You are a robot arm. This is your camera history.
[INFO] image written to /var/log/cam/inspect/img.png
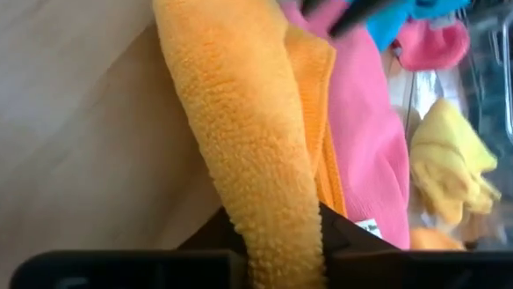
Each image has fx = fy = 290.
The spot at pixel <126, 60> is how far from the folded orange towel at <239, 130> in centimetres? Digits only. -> 5.0
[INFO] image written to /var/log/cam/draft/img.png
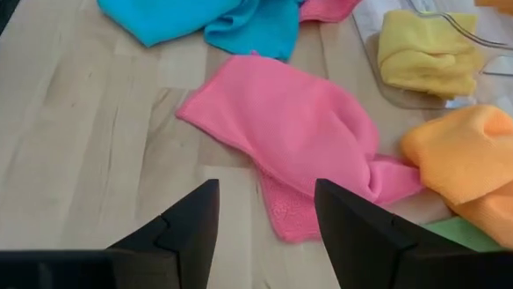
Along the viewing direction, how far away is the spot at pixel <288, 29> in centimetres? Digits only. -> 32.7
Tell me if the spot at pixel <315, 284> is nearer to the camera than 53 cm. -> yes
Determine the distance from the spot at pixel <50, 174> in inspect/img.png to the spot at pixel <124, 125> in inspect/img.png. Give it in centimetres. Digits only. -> 2.6
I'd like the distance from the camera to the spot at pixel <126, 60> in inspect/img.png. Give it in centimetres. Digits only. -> 9.4
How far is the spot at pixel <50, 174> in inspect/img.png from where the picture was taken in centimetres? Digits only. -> 7.7
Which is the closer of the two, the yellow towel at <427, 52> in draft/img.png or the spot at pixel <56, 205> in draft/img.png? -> spot at pixel <56, 205> in draft/img.png
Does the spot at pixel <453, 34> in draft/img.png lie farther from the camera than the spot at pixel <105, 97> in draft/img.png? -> yes
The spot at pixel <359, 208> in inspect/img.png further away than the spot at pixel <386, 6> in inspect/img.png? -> yes
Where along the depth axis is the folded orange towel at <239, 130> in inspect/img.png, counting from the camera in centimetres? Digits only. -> 7.5
